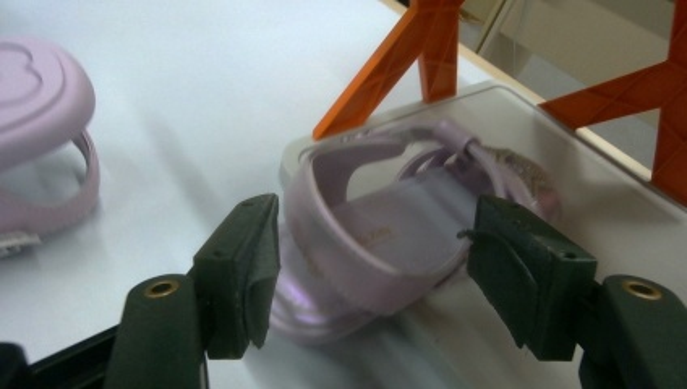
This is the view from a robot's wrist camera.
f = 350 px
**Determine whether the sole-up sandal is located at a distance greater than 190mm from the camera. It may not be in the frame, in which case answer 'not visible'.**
no

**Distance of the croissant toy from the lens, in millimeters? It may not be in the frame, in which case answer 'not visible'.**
not visible

